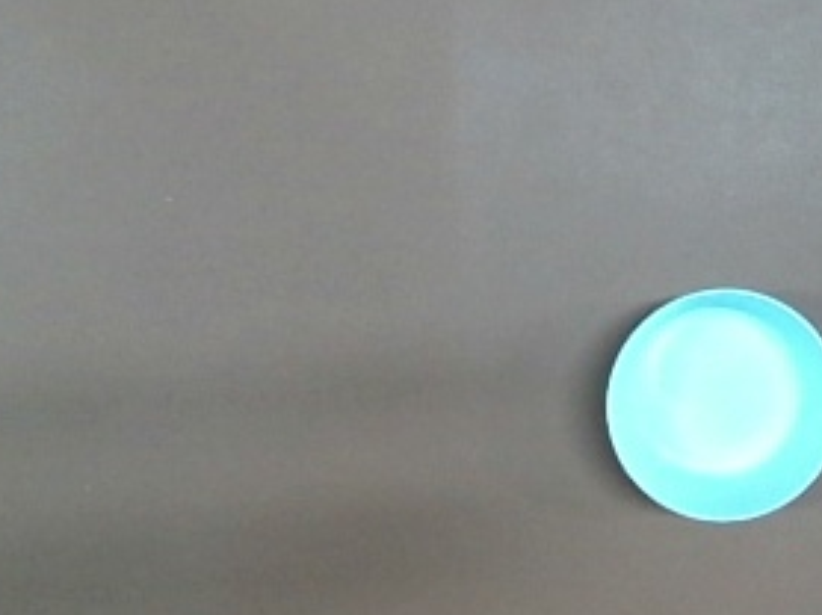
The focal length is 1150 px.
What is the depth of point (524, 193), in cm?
60.9
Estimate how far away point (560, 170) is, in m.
0.608
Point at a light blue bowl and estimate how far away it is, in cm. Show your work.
Location: (725, 379)
Opposite edges: (724, 291), (724, 521)
Size in the image = 521 − 291 = 230 px
True size ≈ 12.0 cm
Distance from the camera = focal length × true size ÷ size in the image = 1150 × 12.0 ÷ 230 = 60.0 cm
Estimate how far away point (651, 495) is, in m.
0.591
